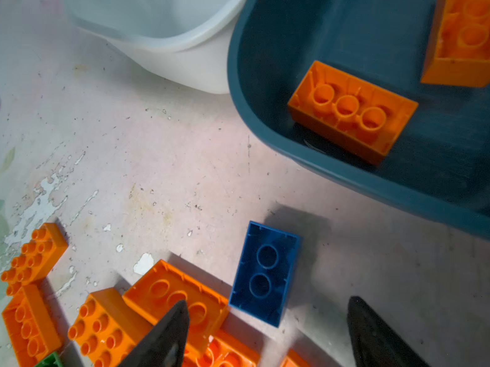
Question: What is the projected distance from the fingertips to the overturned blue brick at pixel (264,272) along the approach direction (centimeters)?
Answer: 2.9 cm in the pointing direction.

